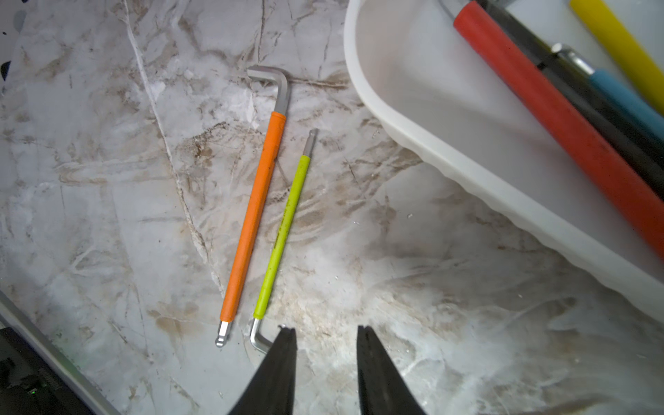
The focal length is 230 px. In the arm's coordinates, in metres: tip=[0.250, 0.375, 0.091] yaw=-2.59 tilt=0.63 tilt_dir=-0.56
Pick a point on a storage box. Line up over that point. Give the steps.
Storage box: at (431, 136)
Where the gripper would land: (359, 293)
Offset right in the image ~ 0.042 m
Offset up in the image ~ 0.078 m
Image right, in the arm's axes = (cos(yaw), sin(yaw)) = (cos(-2.59), sin(-2.59)) = (-0.852, -0.524)
Image up, in the arm's axes = (-sin(yaw), cos(yaw)) = (0.524, -0.852)
Move = offset right * image right + offset up * image up = 0.042 * (-0.852, -0.524) + 0.078 * (0.524, -0.852) = (0.005, -0.088) m
New position = tip + move = (0.250, 0.375) + (0.005, -0.088) = (0.255, 0.287) m
Length of the move = sqrt(0.005**2 + (-0.088)**2) = 0.088 m
Lined up before moving (within 0.02 m)? 0.088 >= 0.02, so no
